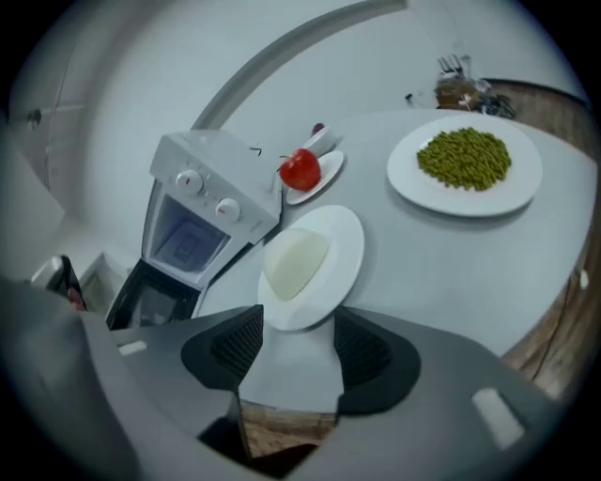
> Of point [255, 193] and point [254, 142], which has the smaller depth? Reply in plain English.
Point [255, 193] sits closer.
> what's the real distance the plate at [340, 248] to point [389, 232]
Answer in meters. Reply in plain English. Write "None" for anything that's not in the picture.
I'd say 0.051 metres.
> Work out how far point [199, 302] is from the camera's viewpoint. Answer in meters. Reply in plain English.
0.409 metres.
